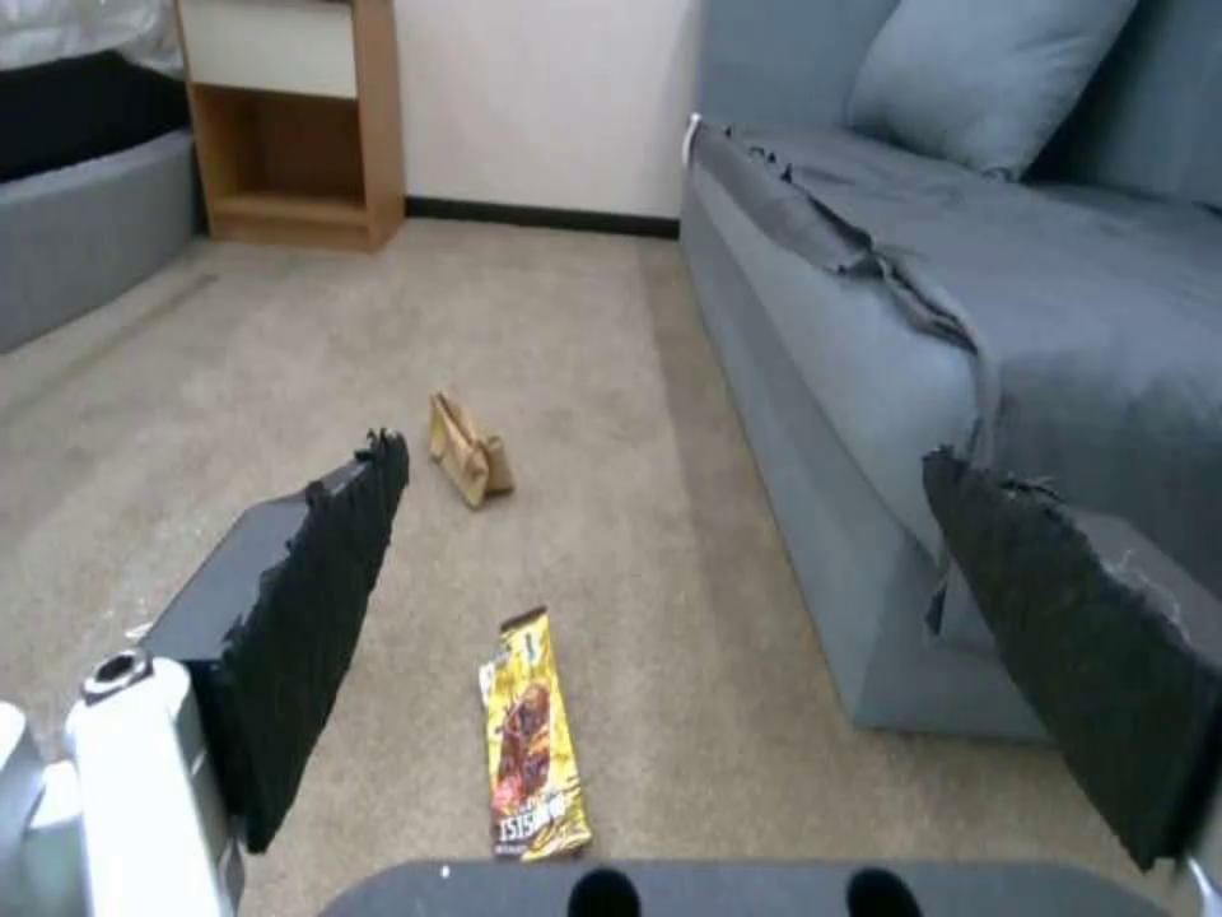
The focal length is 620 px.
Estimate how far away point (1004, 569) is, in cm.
9.8
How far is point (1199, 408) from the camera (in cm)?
43.0
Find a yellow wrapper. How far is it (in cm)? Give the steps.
Pixel: (541, 823)
Edges: (487, 744), (568, 728)
Span in the image = sqrt((568 - 487)^2 + (744 - 728)^2) = 83 px
Physical span: about 7.3 cm
Depth = focal length * physical span / span in the image = 620 * 7.3 / 83 = 54.5 cm
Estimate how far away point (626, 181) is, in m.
1.839
